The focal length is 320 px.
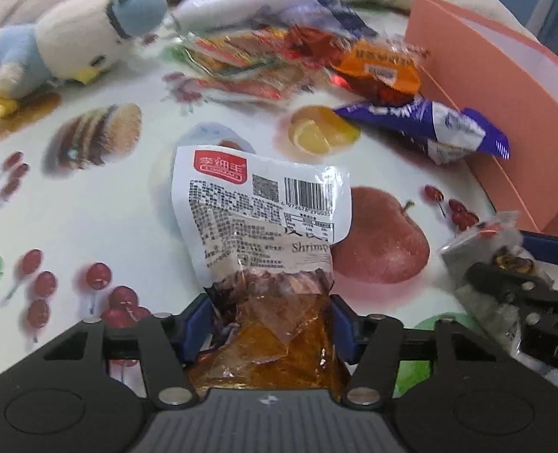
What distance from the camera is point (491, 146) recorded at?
0.21 metres

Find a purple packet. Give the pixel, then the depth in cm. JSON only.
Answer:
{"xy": [433, 125], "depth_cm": 23.9}

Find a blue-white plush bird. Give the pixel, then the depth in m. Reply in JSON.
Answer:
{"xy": [65, 45], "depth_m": 0.244}

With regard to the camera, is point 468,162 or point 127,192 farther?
point 468,162

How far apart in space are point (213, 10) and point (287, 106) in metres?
0.22

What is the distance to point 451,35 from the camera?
27.5cm

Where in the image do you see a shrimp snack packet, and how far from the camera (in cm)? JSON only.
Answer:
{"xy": [263, 224], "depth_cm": 15.7}

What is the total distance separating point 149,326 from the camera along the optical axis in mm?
90

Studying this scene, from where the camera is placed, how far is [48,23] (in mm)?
226

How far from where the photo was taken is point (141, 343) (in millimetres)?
79

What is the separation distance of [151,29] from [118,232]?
0.809ft

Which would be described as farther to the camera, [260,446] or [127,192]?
[127,192]

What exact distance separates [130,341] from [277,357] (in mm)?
52

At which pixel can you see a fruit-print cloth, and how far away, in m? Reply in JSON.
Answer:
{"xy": [79, 215], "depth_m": 0.203}

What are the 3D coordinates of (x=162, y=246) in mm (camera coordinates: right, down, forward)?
(-75, 13, 196)

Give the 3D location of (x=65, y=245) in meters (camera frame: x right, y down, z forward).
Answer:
(-0.147, 0.013, 0.186)

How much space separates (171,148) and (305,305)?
19.0cm

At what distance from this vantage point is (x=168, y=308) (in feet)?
0.56

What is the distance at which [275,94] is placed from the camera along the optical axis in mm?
293

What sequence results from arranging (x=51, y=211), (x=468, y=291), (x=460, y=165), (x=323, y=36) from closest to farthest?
(x=468, y=291) → (x=51, y=211) → (x=460, y=165) → (x=323, y=36)

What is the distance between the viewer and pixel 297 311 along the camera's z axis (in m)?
0.12
